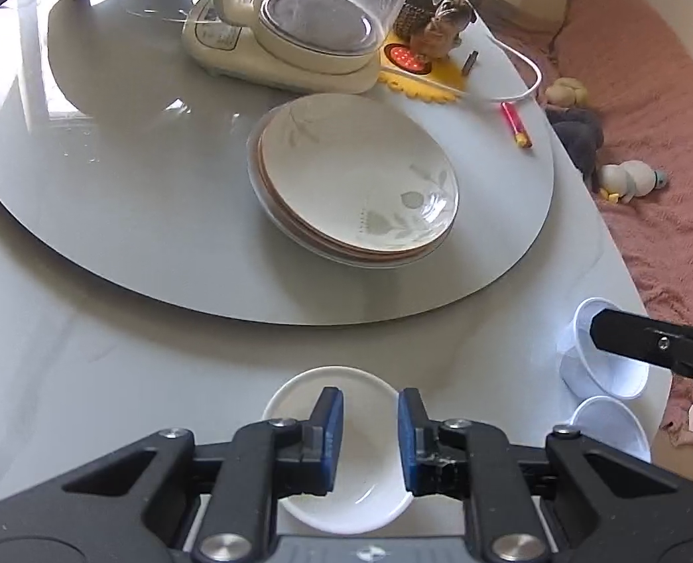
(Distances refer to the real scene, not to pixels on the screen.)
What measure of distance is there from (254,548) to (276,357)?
332 mm

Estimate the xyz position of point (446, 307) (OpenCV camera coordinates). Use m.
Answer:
(0.095, 0.024, 0.470)

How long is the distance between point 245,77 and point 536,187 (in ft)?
1.215

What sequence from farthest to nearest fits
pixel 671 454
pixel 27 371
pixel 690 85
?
1. pixel 690 85
2. pixel 671 454
3. pixel 27 371

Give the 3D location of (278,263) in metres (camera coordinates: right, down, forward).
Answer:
(-0.056, -0.015, 0.412)

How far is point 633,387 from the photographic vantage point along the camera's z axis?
46.0 centimetres

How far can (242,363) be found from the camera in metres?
0.378

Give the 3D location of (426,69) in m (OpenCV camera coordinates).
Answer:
(0.107, -0.290, 0.639)

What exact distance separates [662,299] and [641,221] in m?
0.284

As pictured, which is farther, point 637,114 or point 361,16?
point 637,114

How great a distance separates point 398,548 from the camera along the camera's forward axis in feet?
0.202

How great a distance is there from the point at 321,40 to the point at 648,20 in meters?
1.712

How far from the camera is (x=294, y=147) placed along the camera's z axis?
1.448ft

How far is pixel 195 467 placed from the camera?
0.095 meters

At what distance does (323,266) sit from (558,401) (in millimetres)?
269

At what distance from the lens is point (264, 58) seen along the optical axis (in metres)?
0.488

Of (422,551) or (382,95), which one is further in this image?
(382,95)

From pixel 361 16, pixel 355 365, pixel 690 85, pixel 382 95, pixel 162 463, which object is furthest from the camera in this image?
pixel 690 85

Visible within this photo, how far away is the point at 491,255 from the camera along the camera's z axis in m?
0.498

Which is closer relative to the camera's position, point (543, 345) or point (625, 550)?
point (625, 550)

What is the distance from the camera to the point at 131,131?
429 millimetres

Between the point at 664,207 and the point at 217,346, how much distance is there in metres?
1.499

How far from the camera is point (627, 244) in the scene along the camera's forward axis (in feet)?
4.127
